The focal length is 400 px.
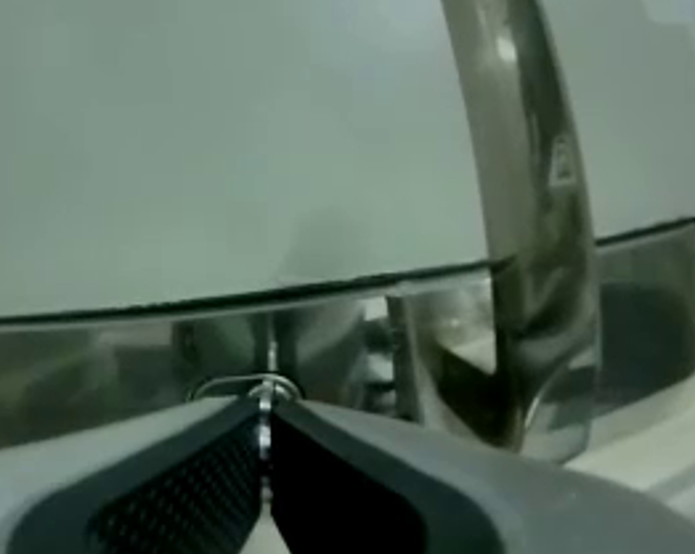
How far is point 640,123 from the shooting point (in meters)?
0.157

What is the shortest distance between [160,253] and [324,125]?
7.6 centimetres

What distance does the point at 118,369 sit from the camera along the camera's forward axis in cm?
12.7

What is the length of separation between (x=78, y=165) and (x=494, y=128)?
140 millimetres

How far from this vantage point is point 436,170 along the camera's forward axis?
14.5 cm

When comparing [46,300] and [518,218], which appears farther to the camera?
[46,300]

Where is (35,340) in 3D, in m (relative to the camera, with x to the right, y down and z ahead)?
(-0.113, 0.029, 0.123)

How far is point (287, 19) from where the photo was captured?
0.431 ft

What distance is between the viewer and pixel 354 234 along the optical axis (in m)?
0.142

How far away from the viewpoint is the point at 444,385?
12.9cm

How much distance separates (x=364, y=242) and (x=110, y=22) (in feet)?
0.444

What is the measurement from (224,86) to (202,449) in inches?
4.70

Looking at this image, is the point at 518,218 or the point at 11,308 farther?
the point at 11,308

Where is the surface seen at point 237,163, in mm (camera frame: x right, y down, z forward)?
(-39, -40, 134)

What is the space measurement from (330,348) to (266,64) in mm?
105

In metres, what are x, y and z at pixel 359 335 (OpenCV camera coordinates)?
(0.004, 0.020, 0.138)

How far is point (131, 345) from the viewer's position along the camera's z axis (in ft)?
0.420

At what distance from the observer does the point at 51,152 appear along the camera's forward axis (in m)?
0.122

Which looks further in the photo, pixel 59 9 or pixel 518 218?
pixel 59 9

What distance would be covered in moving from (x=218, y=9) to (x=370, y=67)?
0.065 meters

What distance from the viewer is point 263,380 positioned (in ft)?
0.438
